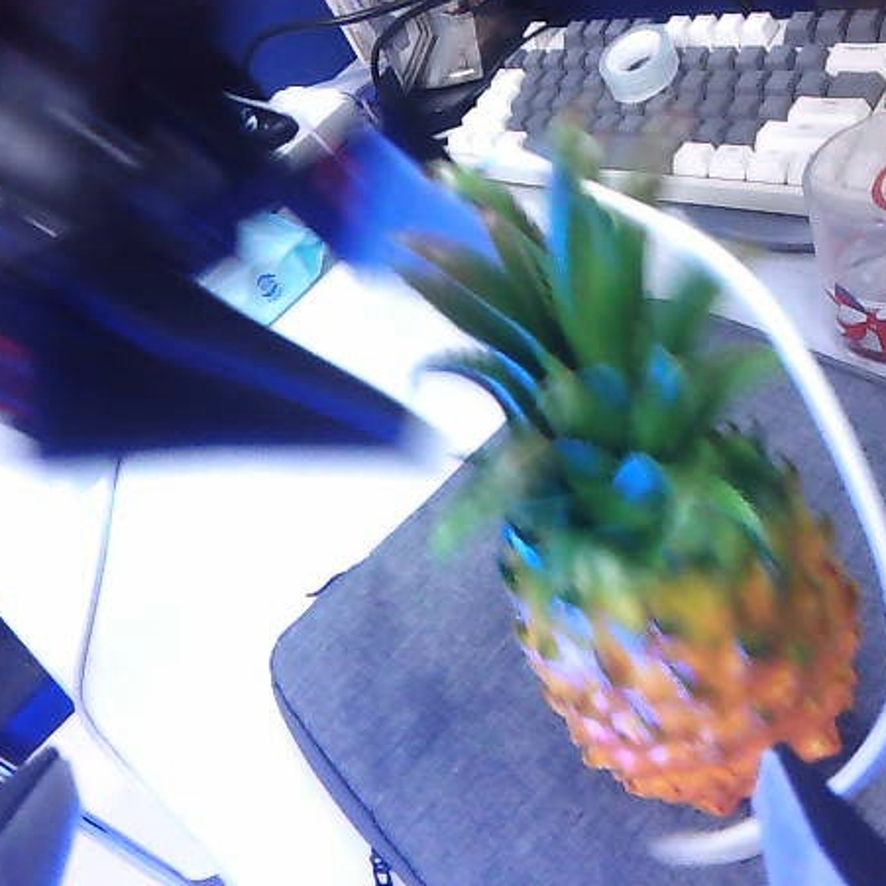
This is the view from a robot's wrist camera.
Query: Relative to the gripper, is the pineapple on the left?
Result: No
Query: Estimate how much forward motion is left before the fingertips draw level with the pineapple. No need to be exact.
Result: About 11cm
